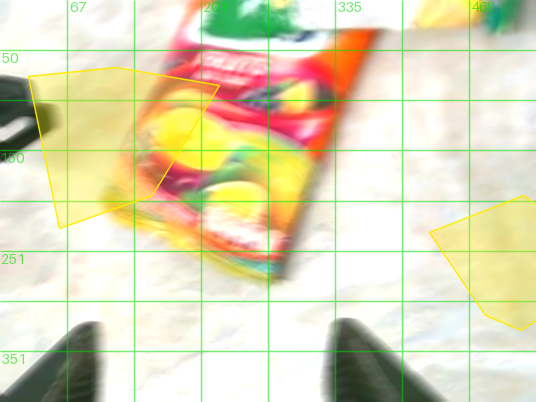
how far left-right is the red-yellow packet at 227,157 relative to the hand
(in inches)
0.3 to the right
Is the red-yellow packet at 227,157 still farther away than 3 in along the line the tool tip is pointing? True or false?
True.
